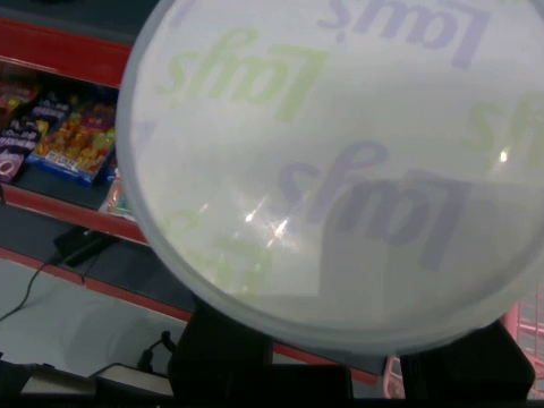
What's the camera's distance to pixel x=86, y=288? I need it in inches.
44.3
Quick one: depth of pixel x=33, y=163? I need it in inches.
31.4
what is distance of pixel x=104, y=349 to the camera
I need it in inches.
43.7
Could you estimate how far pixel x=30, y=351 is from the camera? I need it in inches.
44.3
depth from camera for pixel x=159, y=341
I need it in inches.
42.7
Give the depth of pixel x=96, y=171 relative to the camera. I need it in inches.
30.1
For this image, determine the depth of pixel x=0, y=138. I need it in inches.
33.2
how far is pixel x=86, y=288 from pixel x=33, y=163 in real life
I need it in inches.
18.4
